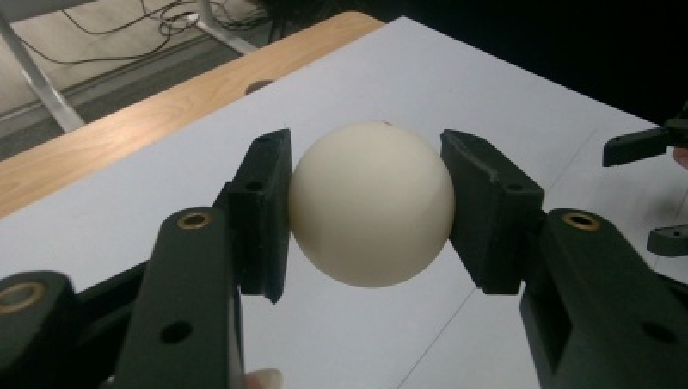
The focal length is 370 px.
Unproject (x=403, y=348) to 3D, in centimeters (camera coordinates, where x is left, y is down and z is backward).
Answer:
(-3.8, 9.9, -24.1)

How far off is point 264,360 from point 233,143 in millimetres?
206

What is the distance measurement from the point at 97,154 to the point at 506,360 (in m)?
0.41

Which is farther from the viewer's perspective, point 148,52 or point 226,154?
point 148,52

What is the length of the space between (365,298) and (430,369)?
0.200 ft

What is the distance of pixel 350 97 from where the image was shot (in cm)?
41.9

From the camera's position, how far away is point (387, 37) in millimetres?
519

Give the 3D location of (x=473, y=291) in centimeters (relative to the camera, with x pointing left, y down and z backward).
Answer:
(-9.4, 7.1, -27.1)

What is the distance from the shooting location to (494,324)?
0.838 ft

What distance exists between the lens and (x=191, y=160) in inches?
13.39

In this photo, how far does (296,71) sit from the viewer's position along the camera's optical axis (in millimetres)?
449

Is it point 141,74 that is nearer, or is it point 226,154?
point 226,154

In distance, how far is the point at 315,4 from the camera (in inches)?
67.84

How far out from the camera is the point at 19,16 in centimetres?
131.2

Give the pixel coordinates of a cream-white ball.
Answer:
[370,203]

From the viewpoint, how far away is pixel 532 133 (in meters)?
0.40

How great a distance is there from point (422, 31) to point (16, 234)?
20.32 inches

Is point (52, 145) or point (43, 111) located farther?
point (43, 111)
